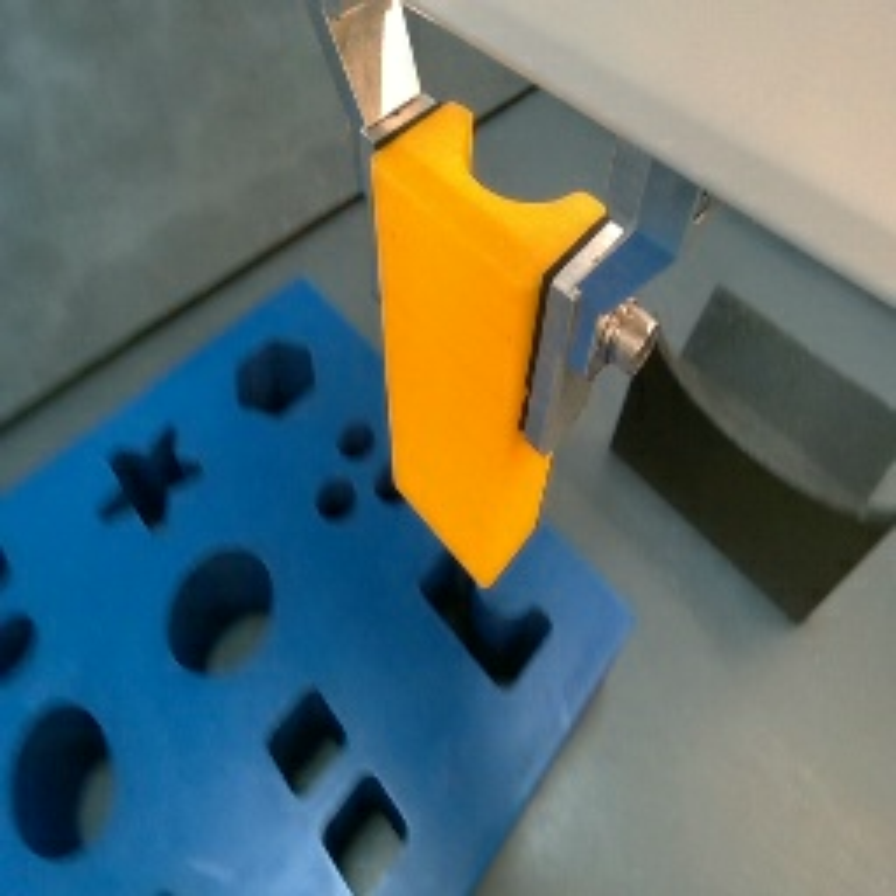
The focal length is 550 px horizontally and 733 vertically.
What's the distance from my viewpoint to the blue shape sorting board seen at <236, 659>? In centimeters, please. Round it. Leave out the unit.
26
